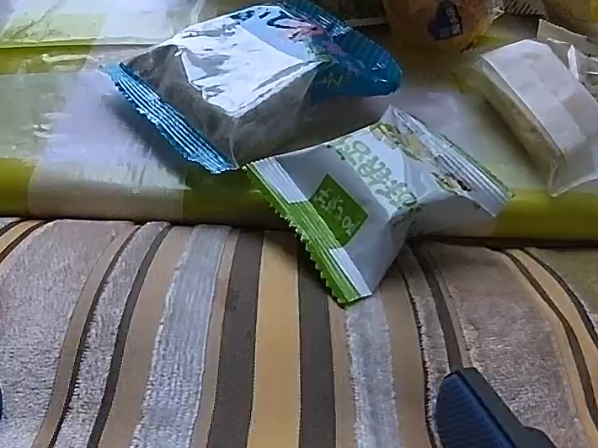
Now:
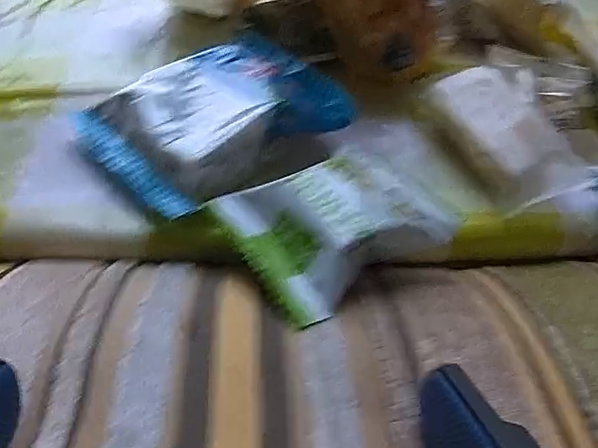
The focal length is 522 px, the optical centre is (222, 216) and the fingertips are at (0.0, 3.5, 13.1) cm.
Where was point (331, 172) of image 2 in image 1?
[376, 138]
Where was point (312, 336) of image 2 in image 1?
[355, 314]
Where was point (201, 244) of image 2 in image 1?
[241, 205]
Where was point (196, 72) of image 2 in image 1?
[237, 29]
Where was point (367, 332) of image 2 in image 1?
[410, 314]
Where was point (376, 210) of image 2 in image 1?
[421, 181]
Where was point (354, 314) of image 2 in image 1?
[397, 294]
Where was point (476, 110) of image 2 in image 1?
[524, 84]
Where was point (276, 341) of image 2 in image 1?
[317, 317]
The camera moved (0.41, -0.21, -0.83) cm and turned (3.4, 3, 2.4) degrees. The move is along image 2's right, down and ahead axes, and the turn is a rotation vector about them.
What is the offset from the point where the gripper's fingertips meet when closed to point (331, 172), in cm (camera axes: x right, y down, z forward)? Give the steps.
Same point in image 1: (376, 138)
Lens distortion: too large to triangulate
Estimated depth ≈ 16.6 cm
Right of the camera = (x − centre x) × depth ÷ focal length = (331 − 222) × 16.6 ÷ 522 = 3.5 cm
Down from the camera = (y − centre y) × depth ÷ focal length = (172 − 216) × 16.6 ÷ 522 = -1.4 cm
Offset = (right, down, depth) − fingertips = (3.5, -1.4, 16.6) − (0.0, 3.5, 13.1) = (3.5, -4.9, 3.5) cm
Between the fingers? no
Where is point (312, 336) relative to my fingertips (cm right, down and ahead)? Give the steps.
Same point in image 1: (355, 314)
Lens distortion: too large to triangulate
Estimated depth ≈ 13.9 cm
Right of the camera = (x − centre x) × depth ÷ focal length = (312 − 222) × 13.9 ÷ 522 = 2.4 cm
Down from the camera = (y − centre y) × depth ÷ focal length = (336 − 216) × 13.9 ÷ 522 = 3.2 cm
Offset = (right, down, depth) − fingertips = (2.4, 3.2, 13.9) − (0.0, 3.5, 13.1) = (2.4, -0.3, 0.8) cm
Between the fingers? maybe
